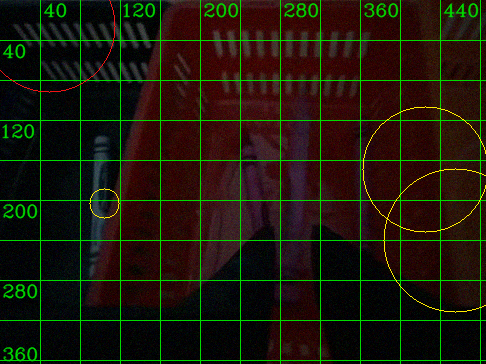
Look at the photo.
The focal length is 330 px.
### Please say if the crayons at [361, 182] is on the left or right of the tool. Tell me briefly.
Right, no doubt.

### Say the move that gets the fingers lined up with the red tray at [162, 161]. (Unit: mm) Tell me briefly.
Roughly 53 millimetres to the left and 16 millimetres up.

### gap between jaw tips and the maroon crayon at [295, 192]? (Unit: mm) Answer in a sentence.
I estimate 57 millimetres.

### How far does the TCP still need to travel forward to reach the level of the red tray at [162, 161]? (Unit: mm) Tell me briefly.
Around 37 millimetres forward.

